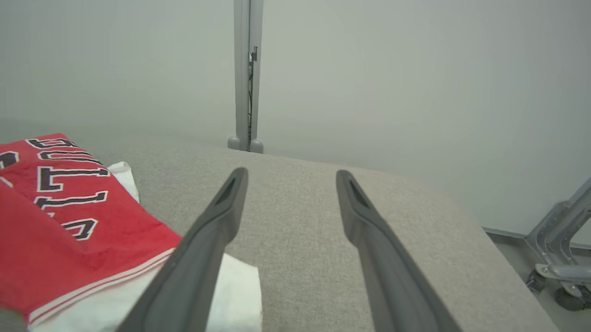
please estimate depth for the surface at (x=431, y=111)
(Unit: inches) Roughly is fine. Leave out the unit.
23
Camera distance of the surface at (x=416, y=137)? (Unit: inches) Roughly is fine. Leave out the unit.
24
Is the camera more than 65 inches away from the surface at (x=508, y=202)? (Y/N)
N
what's the real distance the surface at (x=223, y=59) to the surface at (x=166, y=205)
(Unit: inches) Roughly is fine. Leave out the unit.
18
As seen in the photo, which lies farther from the camera: the surface at (x=166, y=205) or the surface at (x=310, y=109)?
surface at (x=310, y=109)
Is the surface at (x=73, y=166) in excess of 20 inches from the lens? (Y/N)
N
Distance of the surface at (x=310, y=109) relative to the surface at (x=431, y=111)? (Unit: inches) Roughly is fine. Leave out the unit.
12
Check whether the distance from the camera to the surface at (x=223, y=59) exceeds 9.9 inches. (Y/N)
Y
